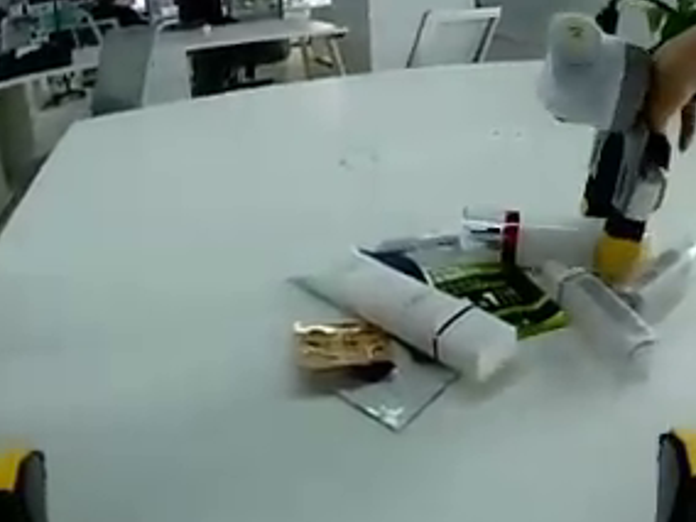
The camera sees the spot at (x=694, y=454) at a depth of 8.3 cm.
Comparing the spot at (x=682, y=226) and the spot at (x=101, y=145), the more distant object is the spot at (x=101, y=145).
As for the spot at (x=388, y=8) and the spot at (x=356, y=211), the farther away is the spot at (x=388, y=8).
The segment joining the spot at (x=694, y=454) and the spot at (x=11, y=131) has a length of 318.9 cm.
As the crow flies, the spot at (x=682, y=226) to the spot at (x=101, y=145) is 88.2 cm.
The distance of the spot at (x=356, y=211) from the spot at (x=226, y=30) is about 276.2 cm.
Of the spot at (x=226, y=30) and the spot at (x=11, y=131), the shallower in depth is the spot at (x=11, y=131).
